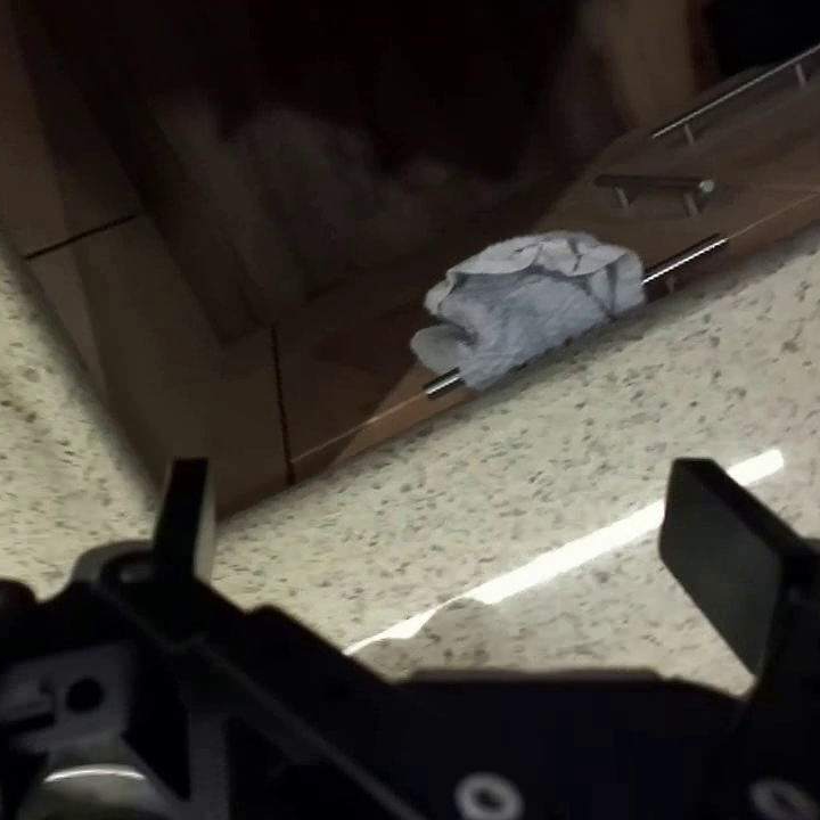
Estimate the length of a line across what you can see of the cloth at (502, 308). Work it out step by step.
Physical size ~ 15.0 cm
Edges: (415, 355), (618, 247)
Apparent size = sqrt((618 - 415)**2 + (355 - 247)**2) = 230 px
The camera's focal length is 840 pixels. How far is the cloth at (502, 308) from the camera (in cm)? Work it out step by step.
Distance from the camera = focal length * physical size / apparent size = 840 * 15.0 / 230 = 54.8 cm
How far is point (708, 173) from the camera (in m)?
0.710
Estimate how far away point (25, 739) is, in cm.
11.0
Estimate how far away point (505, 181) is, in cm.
125.8
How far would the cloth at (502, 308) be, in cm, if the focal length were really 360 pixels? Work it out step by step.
Distance from the camera = focal length * physical size / apparent size = 360 * 15.0 / 230 = 23.5 cm
